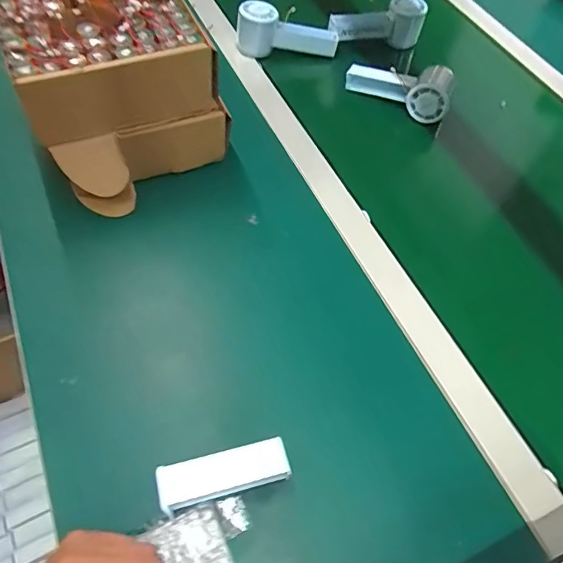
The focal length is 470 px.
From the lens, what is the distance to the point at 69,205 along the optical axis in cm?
54.5

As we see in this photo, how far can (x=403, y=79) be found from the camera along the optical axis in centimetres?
67.1

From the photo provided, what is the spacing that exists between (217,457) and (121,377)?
0.141 metres

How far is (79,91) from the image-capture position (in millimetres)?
435

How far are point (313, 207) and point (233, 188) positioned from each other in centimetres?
10.2

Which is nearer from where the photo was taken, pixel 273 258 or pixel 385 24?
pixel 273 258

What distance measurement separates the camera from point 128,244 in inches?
21.34

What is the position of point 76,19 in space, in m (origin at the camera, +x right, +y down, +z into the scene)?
(-0.203, -0.260, 0.472)

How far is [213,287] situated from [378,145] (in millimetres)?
455

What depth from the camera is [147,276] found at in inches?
20.57

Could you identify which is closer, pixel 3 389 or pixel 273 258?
pixel 273 258

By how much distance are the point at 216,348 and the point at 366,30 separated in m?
0.547

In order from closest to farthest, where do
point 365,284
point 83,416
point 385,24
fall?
point 83,416 → point 365,284 → point 385,24

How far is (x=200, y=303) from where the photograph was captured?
51.7 cm

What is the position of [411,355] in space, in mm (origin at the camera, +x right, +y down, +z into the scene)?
(137, 78, 497)

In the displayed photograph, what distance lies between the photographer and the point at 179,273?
1.719ft

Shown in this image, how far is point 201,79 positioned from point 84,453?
0.389 meters

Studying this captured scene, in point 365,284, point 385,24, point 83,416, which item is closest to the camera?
point 83,416

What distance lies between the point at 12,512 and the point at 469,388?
77.3cm

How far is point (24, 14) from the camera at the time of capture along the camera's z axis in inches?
18.41

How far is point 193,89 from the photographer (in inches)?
19.52

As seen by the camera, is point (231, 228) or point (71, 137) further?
point (231, 228)

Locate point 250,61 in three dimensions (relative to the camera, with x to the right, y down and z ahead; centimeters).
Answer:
(-4.8, -33.9, 73.4)
